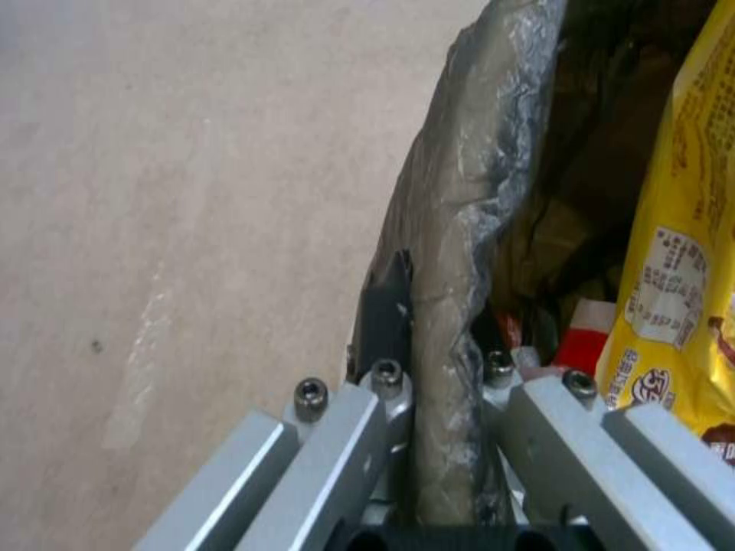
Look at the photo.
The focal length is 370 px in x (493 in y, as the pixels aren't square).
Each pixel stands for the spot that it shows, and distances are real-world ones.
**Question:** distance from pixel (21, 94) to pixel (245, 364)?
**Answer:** 83.9 cm

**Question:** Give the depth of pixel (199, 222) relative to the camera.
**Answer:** 65.8 cm

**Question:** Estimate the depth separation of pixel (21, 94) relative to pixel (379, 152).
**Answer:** 12.0 cm

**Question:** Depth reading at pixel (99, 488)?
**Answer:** 44.1 cm

